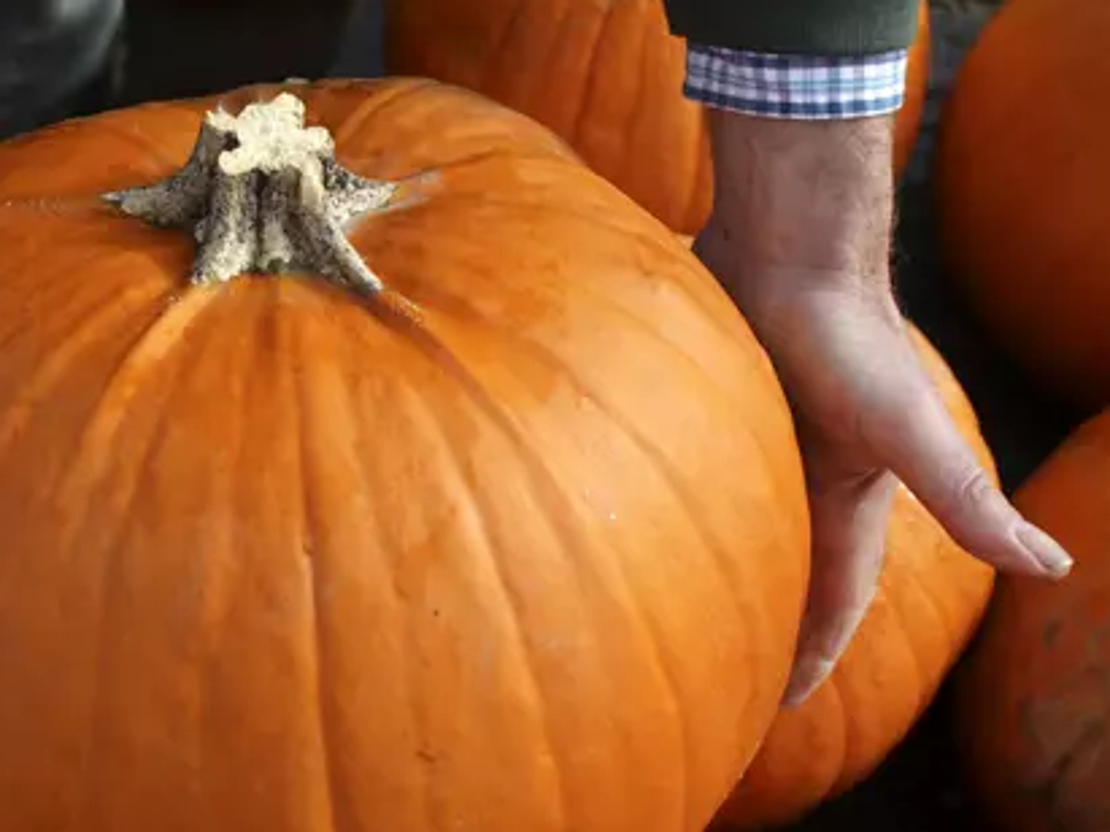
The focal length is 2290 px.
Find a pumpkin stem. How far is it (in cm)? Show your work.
Pixel: (263, 198)
Edges: (106, 195), (392, 198)
Apparent span = √((392 - 106)² + (198 - 195)²) = 286 px
Actual span ≈ 8.7 cm
Depth = focal length × actual span / apparent span = 2290 × 8.7 / 286 = 69.7 cm
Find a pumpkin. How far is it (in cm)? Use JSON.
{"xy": [293, 552], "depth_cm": 66.1}
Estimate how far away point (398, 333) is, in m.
0.69
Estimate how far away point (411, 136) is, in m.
0.77
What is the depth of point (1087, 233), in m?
1.18
